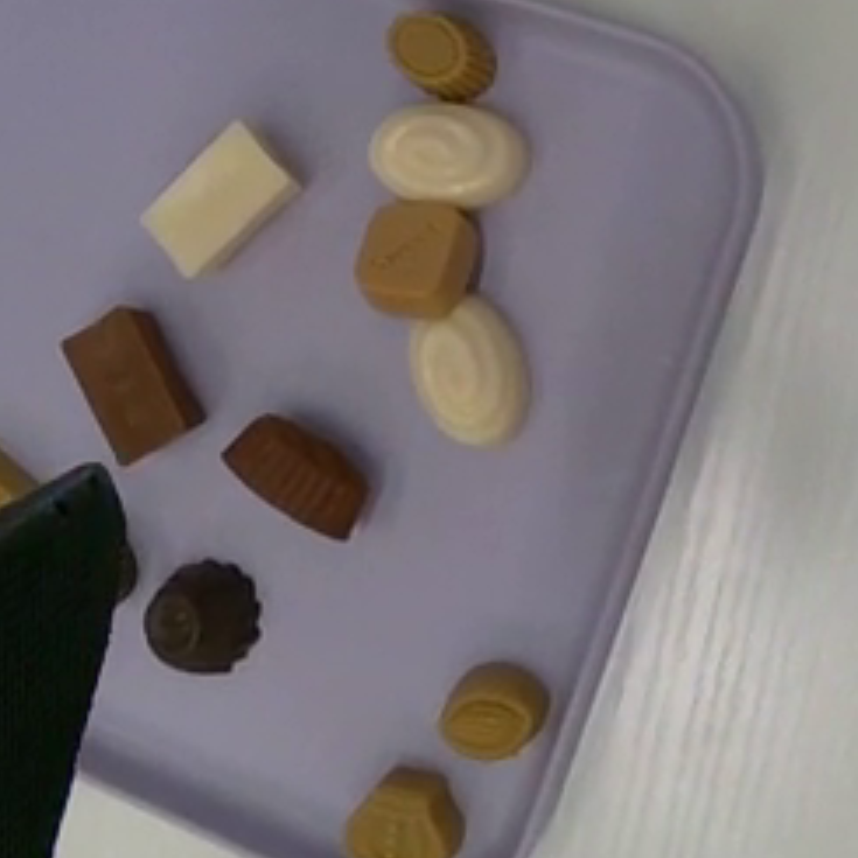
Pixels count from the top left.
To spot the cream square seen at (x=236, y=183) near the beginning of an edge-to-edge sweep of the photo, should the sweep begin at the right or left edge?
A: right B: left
B
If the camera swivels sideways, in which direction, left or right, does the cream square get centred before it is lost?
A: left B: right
A
